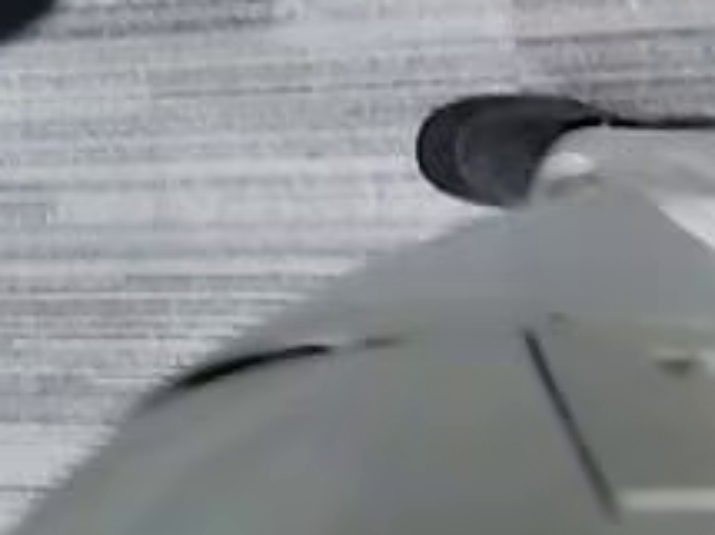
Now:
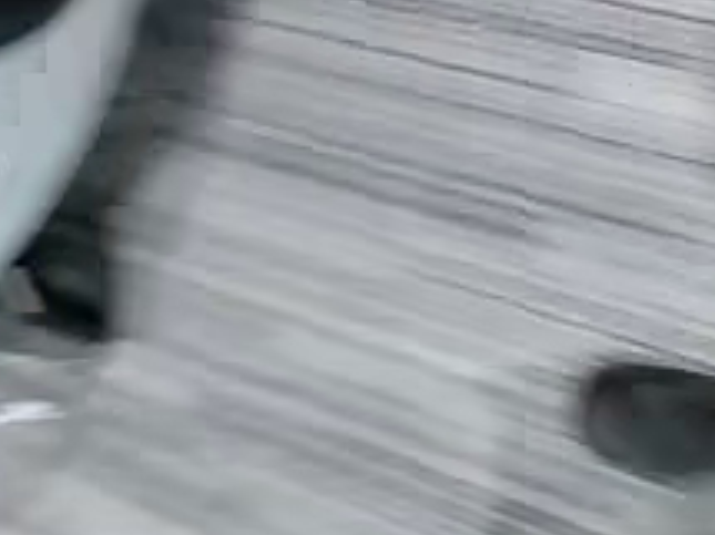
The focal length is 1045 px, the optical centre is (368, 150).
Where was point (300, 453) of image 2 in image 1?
[97, 316]
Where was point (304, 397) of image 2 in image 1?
[82, 263]
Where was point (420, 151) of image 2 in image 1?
out of view
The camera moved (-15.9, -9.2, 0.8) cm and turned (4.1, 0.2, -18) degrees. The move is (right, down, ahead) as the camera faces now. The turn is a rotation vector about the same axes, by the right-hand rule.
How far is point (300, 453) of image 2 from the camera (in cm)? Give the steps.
Same point in image 1: (97, 316)
Lens distortion: small
Without the rotation = (97, 316) rotated by (-4.1, -0.2, 18) degrees = (40, 298)
Disparity in x = 40 - 300 = -260 px
Pixels from centre = 40 - 368 = -328 px
Depth = (focal length * move right - pixels from centre * move ahead) / disparity = (1045 * (-15.9) - (-328) * 0.8) / (-260) = (-16615.5 - (-262.4)) / (-260) = -16353.1 / (-260) = 62.9 cm
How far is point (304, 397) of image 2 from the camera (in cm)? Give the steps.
Same point in image 1: (82, 263)
Lens distortion: small
Without the rotation = (82, 263) rotated by (-4.1, -0.2, 18) degrees = (43, 243)
Disparity in x = 43 - 304 = -261 px
Pixels from centre = 43 - 368 = -325 px
Depth = (focal length * move right - pixels from centre * move ahead) / disparity = (1045 * (-15.9) - (-325) * 0.8) / (-261) = (-16615.5 - (-260)) / (-261) = -16355.5 / (-261) = 62.7 cm
